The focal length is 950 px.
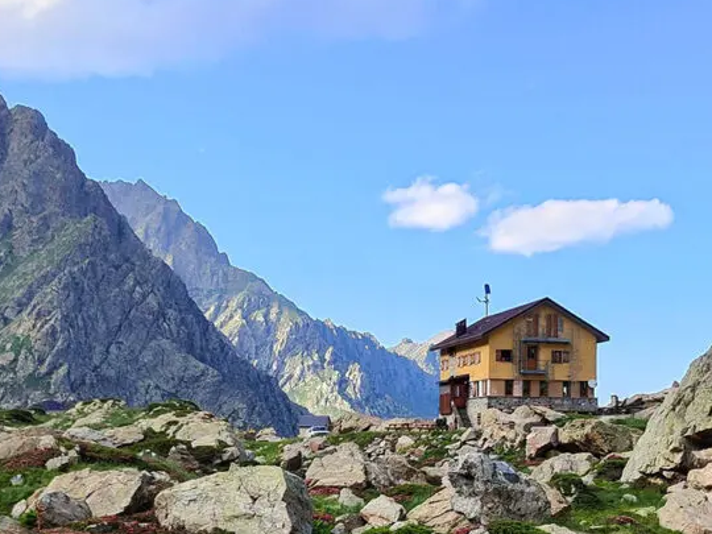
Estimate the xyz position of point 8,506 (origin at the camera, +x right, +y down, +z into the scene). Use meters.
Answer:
(-17.47, 12.14, 47.07)

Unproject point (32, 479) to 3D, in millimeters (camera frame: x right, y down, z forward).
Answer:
(-17433, 11513, 50490)

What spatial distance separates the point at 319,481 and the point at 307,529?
18.0 m

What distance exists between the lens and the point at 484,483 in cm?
4636

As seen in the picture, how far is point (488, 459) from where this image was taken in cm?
4789

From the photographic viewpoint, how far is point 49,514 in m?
43.6

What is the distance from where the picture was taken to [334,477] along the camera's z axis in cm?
6153

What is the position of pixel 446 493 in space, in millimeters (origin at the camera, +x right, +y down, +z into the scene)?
(4555, 11533, 47175)

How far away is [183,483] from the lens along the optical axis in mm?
46640

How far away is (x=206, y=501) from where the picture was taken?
4413cm

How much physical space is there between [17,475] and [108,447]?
26.4 feet

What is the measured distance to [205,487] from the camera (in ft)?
148

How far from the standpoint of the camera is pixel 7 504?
4754 cm

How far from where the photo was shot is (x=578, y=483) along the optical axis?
5408 centimetres
